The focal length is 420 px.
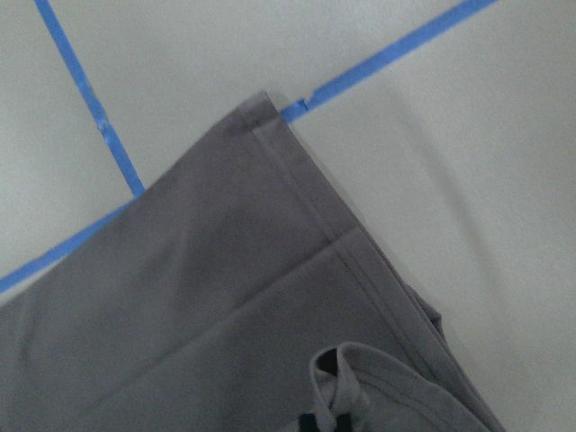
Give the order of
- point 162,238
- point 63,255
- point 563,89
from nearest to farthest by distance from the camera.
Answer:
1. point 563,89
2. point 162,238
3. point 63,255

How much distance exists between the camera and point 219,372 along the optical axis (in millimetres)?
273

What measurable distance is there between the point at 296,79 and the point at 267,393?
0.20 metres

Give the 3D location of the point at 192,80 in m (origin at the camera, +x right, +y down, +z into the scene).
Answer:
(-0.064, -0.089, 0.277)

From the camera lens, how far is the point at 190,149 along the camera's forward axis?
27.8 centimetres

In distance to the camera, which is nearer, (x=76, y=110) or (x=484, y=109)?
(x=484, y=109)

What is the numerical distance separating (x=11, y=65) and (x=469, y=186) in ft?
1.08

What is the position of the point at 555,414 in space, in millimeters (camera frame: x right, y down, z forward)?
(155, 116, 240)

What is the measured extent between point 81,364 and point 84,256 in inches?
3.03

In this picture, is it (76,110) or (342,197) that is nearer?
(342,197)

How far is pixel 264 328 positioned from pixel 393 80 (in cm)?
17.4

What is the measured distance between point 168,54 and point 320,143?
12.0 cm

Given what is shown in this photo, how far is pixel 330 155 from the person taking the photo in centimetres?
25.9

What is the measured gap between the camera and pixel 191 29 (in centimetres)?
27.5

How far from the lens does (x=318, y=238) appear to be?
26.1cm

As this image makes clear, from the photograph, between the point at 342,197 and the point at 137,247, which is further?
the point at 137,247

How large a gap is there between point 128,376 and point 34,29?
257 mm

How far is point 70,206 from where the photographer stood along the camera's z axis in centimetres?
30.0

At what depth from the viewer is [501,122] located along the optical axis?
24.1 cm

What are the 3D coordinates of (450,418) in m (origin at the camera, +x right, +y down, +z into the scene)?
(0.083, 0.105, 0.214)

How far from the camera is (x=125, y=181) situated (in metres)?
0.29

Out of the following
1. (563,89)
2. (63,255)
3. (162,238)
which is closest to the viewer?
(563,89)

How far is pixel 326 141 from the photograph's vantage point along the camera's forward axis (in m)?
0.26
